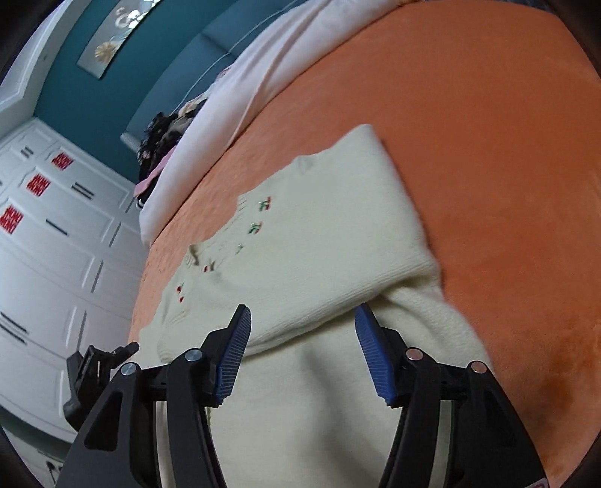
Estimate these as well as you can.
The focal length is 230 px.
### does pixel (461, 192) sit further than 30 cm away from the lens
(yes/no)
No

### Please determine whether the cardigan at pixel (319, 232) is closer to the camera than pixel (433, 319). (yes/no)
No

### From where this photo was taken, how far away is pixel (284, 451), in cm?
Approximately 12.4 cm

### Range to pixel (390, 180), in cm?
Approximately 16.8 cm

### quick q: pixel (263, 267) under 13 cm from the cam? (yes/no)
No

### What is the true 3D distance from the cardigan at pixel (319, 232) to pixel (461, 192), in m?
Approximately 0.119 m

